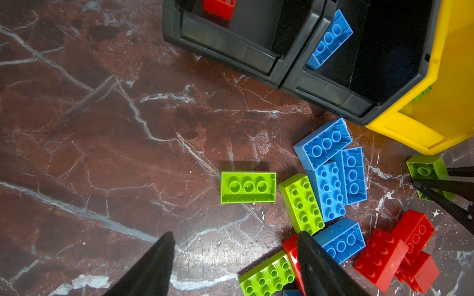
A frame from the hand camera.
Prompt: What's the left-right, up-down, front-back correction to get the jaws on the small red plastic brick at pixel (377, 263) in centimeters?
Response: Right 18.2 cm, down 13.3 cm and forward 6.4 cm

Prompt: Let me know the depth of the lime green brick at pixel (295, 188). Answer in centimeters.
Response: Approximately 18.8 cm

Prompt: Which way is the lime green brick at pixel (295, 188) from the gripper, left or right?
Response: Right

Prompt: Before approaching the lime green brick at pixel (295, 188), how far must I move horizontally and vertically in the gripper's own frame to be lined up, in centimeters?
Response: Right 6.7 cm and down 3.6 cm

